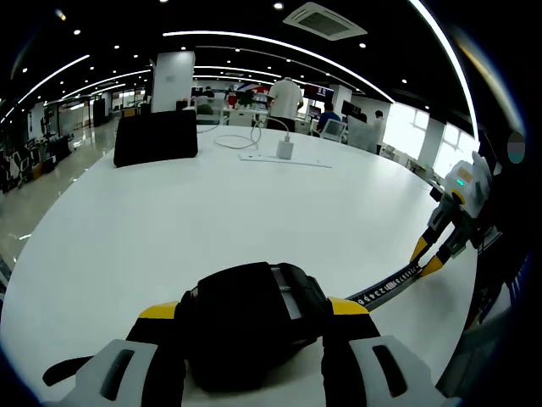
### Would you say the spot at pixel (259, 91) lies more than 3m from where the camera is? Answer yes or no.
Yes.

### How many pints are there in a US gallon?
There are eight US pints in one US gallon.

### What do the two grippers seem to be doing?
Apparently pulling out a tape measure.

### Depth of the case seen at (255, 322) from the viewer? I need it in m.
0.06m.

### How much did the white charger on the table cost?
Can't tell from the photo.

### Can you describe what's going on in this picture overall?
A fisheye view looks across a white table in a large office with a dark ceiling and bright strip lights. Gripper jaws in the foreground hold a black object, while another gripper on the right holds a dark strip with white markings. A white plug with a cable and a black object sit further back, with a few people beyond.

